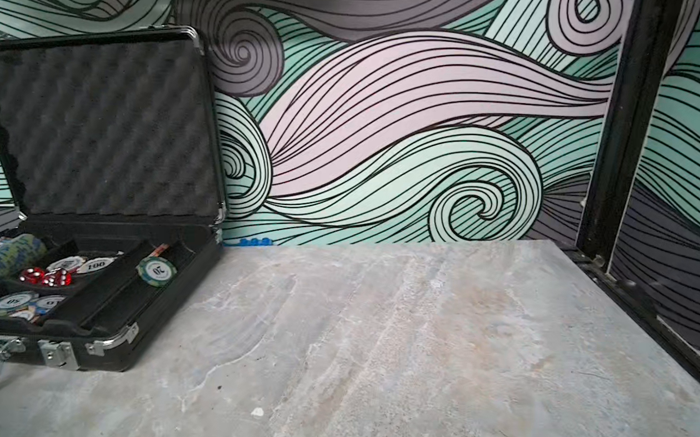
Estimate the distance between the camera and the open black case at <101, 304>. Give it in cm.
31.6cm
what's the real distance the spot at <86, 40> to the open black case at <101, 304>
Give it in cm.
27.6cm
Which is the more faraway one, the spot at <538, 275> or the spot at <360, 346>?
the spot at <538, 275>
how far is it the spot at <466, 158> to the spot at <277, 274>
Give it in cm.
27.5cm
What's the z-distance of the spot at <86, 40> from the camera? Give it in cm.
39.7cm
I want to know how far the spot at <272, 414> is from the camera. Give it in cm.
25.7cm
